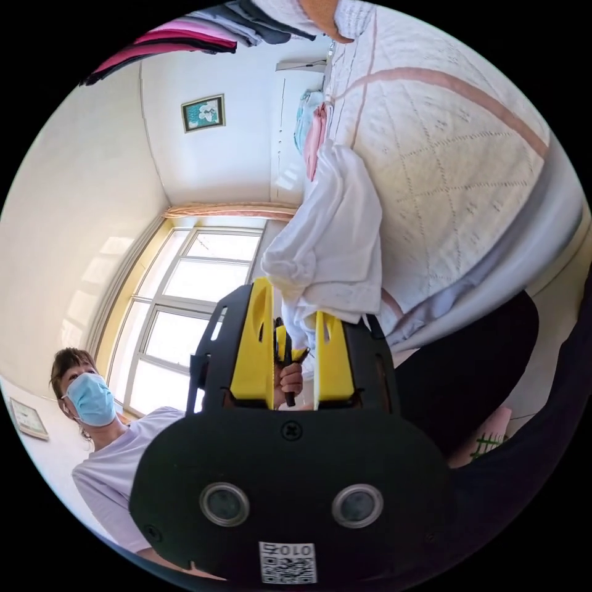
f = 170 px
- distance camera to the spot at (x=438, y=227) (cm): 8.7
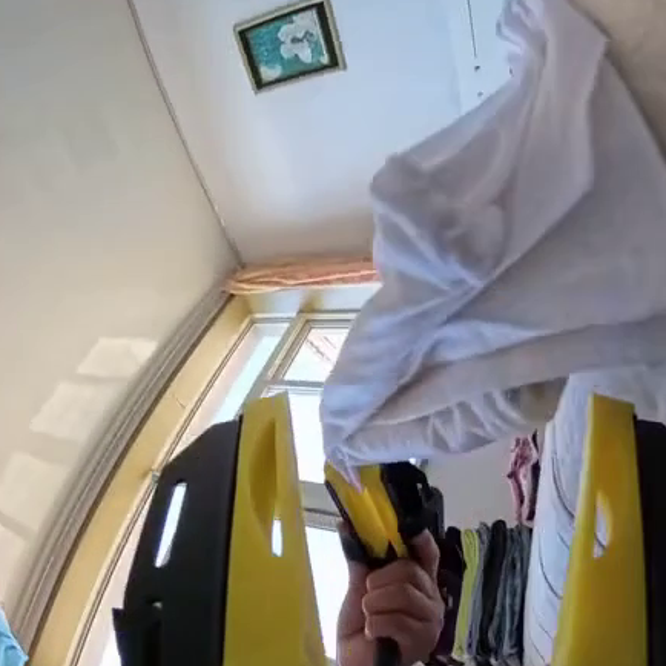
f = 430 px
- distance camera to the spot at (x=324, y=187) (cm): 276.0
